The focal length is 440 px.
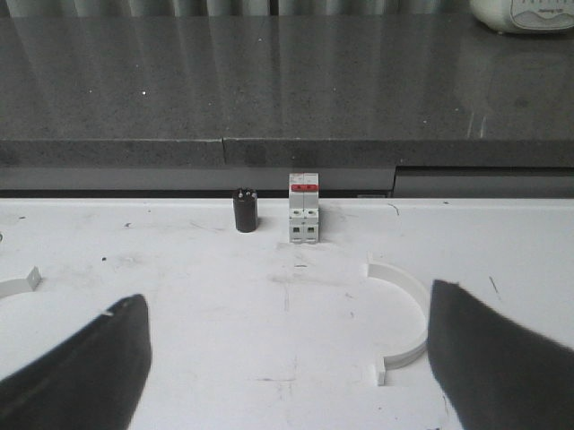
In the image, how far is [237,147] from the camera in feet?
1.844

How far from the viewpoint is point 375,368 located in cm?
39.9

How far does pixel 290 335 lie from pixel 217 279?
0.110 m

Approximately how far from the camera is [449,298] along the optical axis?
103 millimetres

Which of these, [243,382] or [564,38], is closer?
[243,382]

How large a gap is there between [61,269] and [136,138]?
18.1 cm

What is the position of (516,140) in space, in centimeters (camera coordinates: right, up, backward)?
(27.9, 7.8, -53.6)

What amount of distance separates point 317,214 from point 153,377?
0.790ft

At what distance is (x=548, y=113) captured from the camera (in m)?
0.589

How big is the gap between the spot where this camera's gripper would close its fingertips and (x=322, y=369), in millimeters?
310

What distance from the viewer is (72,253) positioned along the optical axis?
21.07 inches

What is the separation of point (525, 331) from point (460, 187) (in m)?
0.547

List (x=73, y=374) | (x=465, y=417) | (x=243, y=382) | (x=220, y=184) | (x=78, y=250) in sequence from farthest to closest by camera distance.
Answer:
(x=220, y=184) > (x=78, y=250) > (x=243, y=382) > (x=465, y=417) > (x=73, y=374)

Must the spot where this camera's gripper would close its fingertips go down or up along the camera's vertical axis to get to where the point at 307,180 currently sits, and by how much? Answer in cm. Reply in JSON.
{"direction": "up", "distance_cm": 6.0}

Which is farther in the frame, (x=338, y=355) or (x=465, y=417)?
(x=338, y=355)

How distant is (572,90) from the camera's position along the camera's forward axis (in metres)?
0.647

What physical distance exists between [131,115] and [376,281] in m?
0.401

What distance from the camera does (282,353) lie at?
41.6 centimetres

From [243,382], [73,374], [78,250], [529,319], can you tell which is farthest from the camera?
[78,250]

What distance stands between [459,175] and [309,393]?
356 mm

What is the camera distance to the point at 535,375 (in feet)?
0.240

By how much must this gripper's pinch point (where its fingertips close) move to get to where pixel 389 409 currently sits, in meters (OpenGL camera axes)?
(0.085, -0.139, -0.254)

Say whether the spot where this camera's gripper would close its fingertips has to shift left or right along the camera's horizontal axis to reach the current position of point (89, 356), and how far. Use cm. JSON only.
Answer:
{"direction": "left", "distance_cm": 4.0}

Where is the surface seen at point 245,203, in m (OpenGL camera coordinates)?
(-0.047, 0.001, -0.531)

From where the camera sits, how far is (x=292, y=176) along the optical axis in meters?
0.536

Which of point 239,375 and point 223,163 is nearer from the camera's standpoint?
point 239,375

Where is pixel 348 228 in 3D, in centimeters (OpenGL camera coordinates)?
(8.1, -3.1, -55.8)
